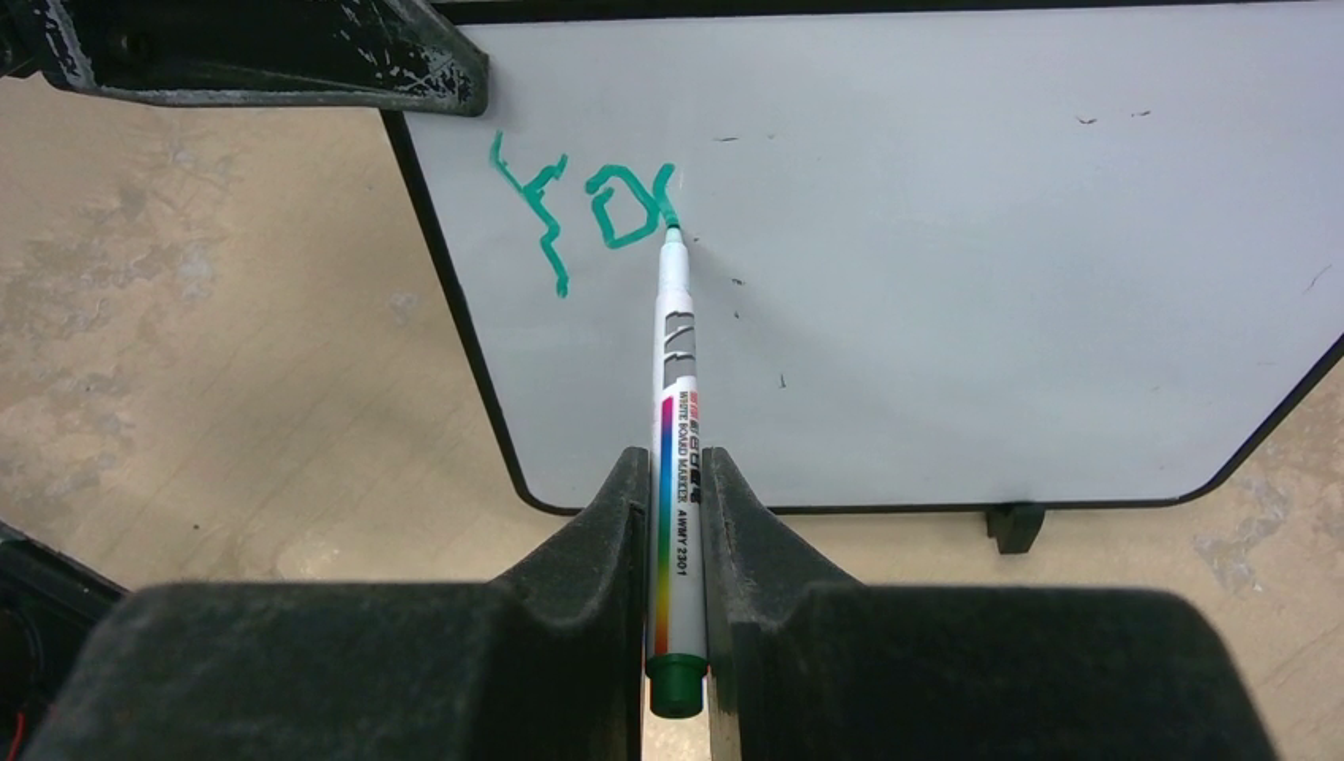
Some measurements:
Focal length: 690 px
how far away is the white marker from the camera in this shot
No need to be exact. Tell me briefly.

154mm.

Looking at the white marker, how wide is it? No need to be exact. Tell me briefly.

10mm, roughly.

